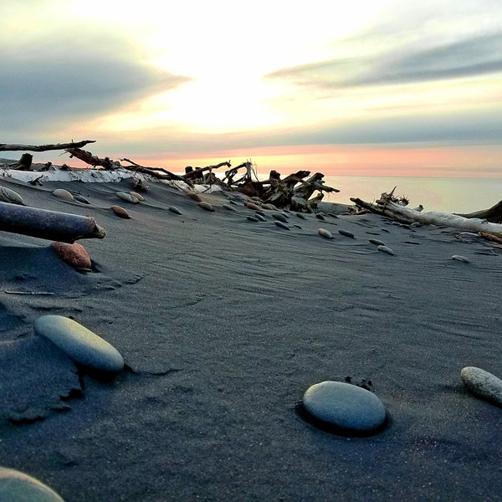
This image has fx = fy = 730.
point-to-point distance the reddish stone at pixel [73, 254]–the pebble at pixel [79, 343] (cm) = 37.8
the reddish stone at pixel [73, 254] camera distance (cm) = 134.6
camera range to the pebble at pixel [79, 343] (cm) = 100.0
